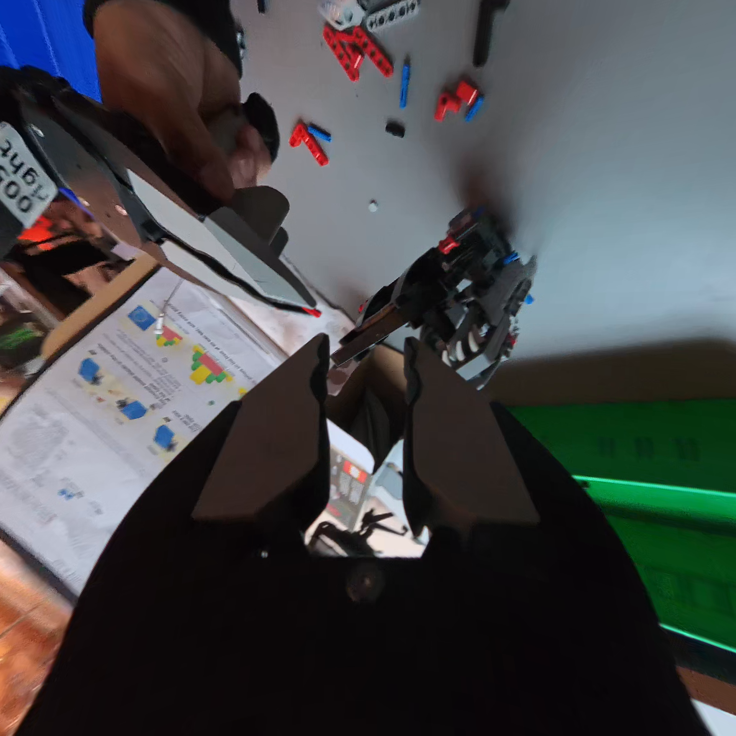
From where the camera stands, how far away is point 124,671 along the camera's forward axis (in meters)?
0.041

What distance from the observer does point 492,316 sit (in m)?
0.171

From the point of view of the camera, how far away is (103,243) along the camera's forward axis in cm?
204.1

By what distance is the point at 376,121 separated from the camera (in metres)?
0.258

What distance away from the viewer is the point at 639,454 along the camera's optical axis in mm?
237

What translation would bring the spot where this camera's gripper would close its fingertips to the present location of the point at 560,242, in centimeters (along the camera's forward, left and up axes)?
(9.0, -15.1, 8.4)

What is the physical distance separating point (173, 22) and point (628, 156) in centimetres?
26.7

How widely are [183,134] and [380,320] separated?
138 mm

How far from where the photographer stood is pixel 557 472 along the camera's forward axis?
7.2 centimetres

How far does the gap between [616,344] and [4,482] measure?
0.750m

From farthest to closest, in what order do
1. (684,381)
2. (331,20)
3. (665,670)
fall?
(684,381), (331,20), (665,670)

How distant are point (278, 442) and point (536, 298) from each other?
27.6 centimetres

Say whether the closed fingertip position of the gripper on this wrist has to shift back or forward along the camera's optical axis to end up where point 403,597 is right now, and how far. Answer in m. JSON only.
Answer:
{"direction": "back", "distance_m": 0.104}

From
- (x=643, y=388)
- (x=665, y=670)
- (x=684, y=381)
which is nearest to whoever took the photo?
(x=665, y=670)

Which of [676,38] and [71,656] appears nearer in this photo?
[71,656]

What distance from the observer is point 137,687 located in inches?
1.57

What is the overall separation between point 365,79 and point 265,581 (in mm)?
327

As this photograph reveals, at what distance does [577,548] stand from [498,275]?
172 millimetres

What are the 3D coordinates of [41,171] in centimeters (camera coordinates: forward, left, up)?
(16.5, 17.5, 10.5)

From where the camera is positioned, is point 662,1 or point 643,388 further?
point 643,388

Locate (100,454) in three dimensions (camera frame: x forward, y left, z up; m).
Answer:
(0.417, 0.361, -0.117)

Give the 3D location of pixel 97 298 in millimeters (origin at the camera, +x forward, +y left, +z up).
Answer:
(423, 370, 96)

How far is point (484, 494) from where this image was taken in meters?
0.068

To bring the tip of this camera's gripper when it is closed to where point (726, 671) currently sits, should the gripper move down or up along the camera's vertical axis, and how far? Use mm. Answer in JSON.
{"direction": "down", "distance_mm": 397}

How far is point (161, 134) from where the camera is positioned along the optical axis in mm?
156

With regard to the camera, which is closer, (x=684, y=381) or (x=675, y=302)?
(x=675, y=302)

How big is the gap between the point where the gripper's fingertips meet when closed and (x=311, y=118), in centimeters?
25.7
